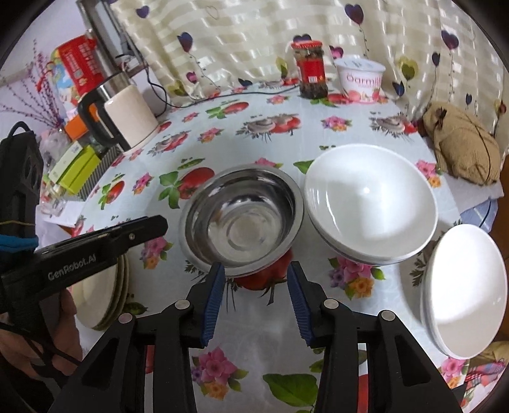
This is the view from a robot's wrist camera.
Tell which is farther away: the kettle or the yogurt tub.
The kettle
Tell which is farther away: the red-lidded jar or the steel bowl.
The red-lidded jar
What does the steel bowl measure across? Measure in centimetres. Round it. Write numbers in words.
Thirteen centimetres
